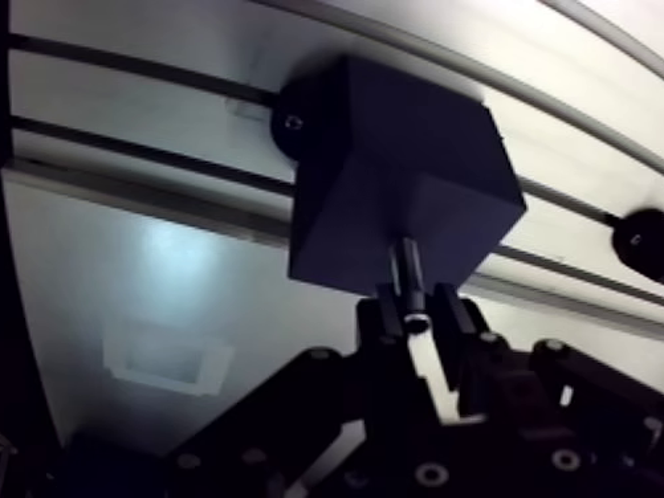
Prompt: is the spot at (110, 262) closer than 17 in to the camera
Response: Yes

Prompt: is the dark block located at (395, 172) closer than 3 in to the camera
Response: No

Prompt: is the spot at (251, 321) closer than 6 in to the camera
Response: No

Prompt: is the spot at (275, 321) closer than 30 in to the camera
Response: Yes

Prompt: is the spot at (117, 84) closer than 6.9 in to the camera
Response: No

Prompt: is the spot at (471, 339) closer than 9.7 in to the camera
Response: Yes

